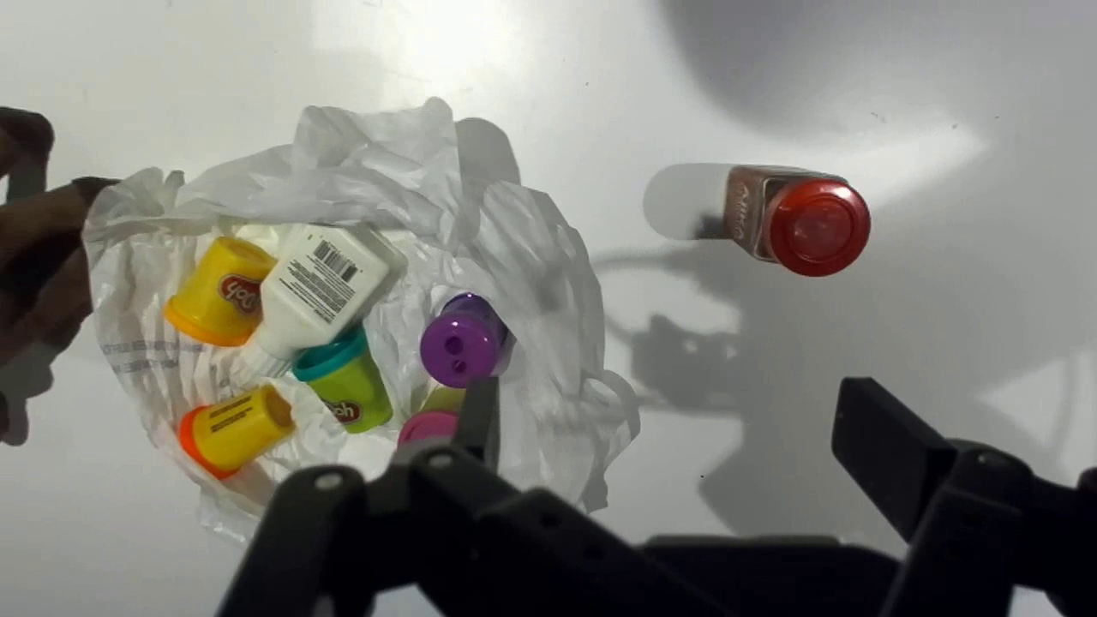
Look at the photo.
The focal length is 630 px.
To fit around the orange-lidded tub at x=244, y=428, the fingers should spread 4.3 cm.
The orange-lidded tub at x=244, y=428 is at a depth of 40.5 cm.
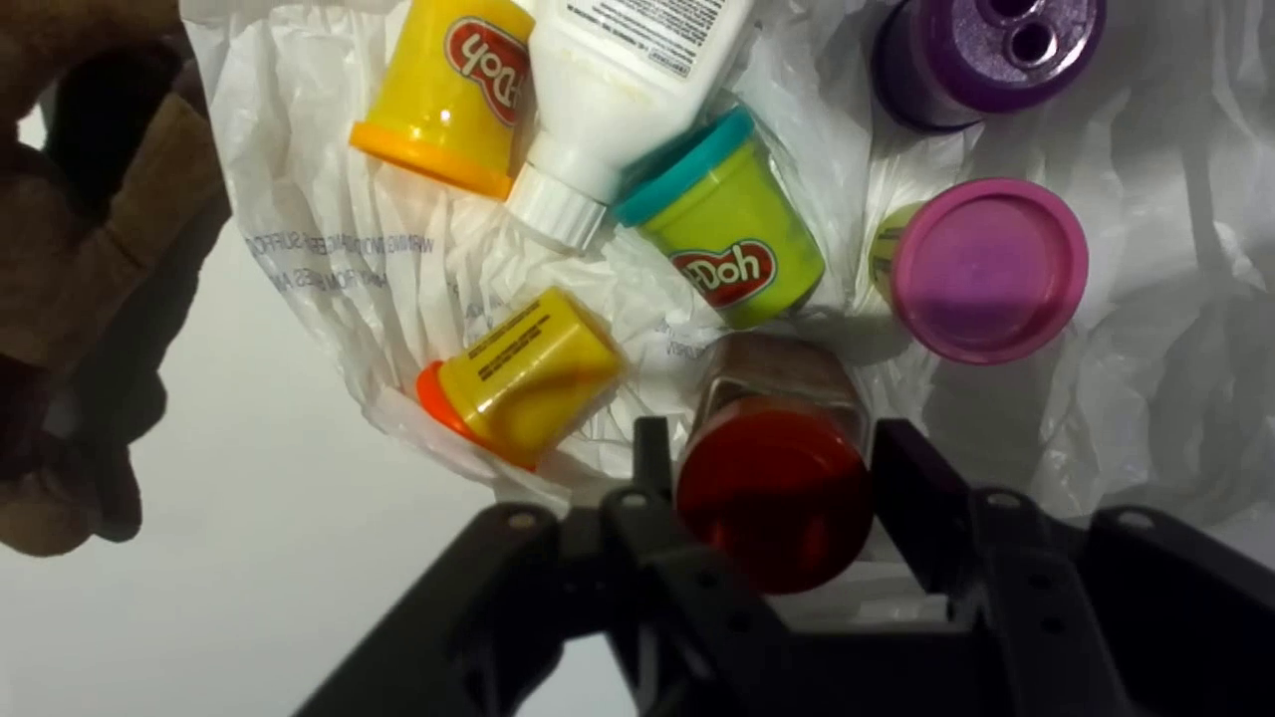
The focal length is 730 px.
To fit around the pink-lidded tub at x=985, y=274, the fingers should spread 5.3 cm.
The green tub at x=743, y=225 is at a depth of 21.5 cm.
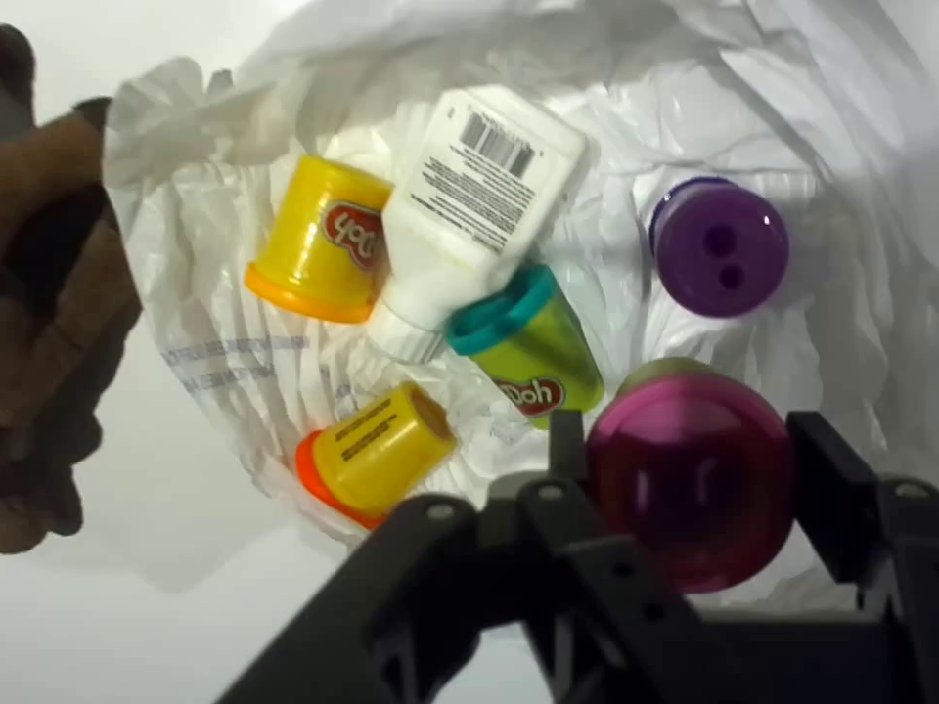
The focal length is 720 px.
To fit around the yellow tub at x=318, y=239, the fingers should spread 4.3 cm.
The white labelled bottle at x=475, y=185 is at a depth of 26.7 cm.
